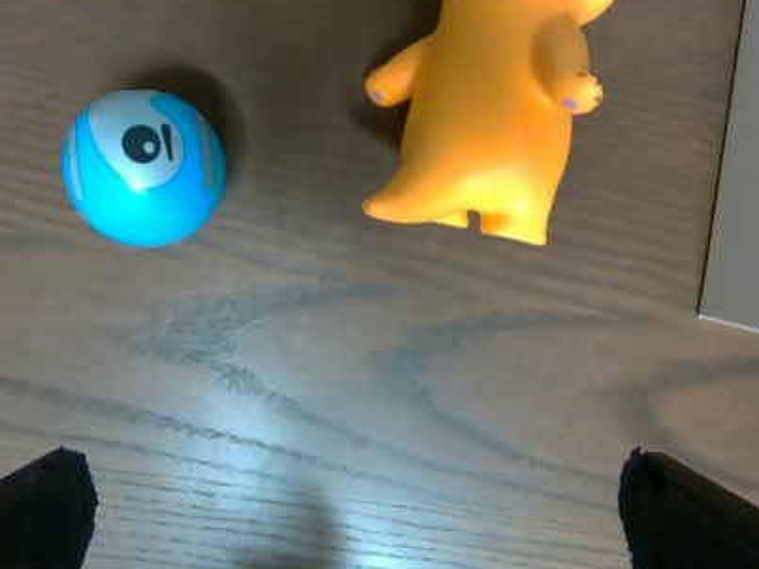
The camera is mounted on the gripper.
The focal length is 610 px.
The lateral move that lines the hand up with the yellow toy is 4.9 centimeters to the right.
With respect to the fingers, the blue ball is located on the left.
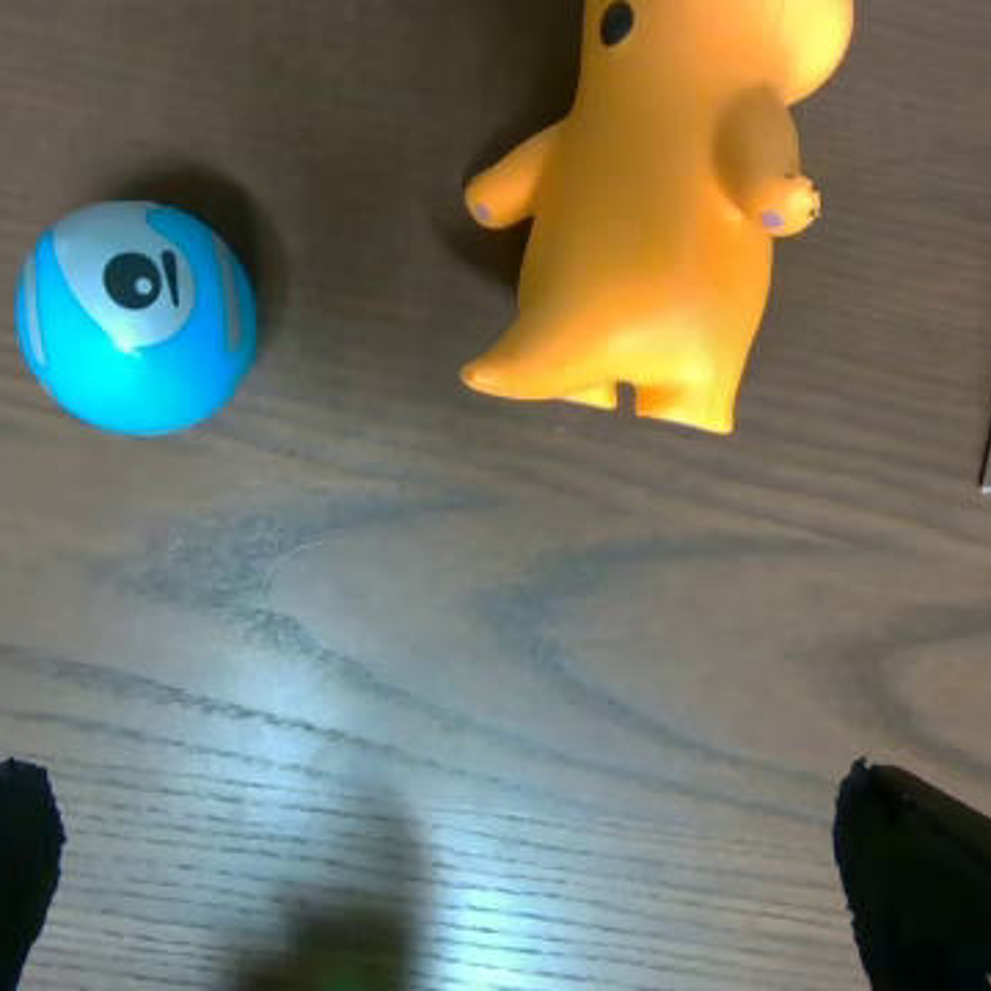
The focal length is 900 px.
The lateral move that lines the hand up with the blue ball is 6.9 centimeters to the left.
With respect to the fingers, the yellow toy is located on the right.
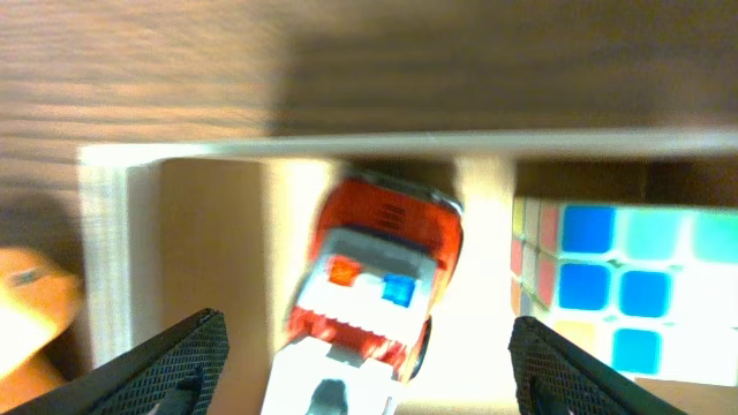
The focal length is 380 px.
The lateral move that lines the hand up with the colour puzzle cube is 8.4 centimeters to the right.
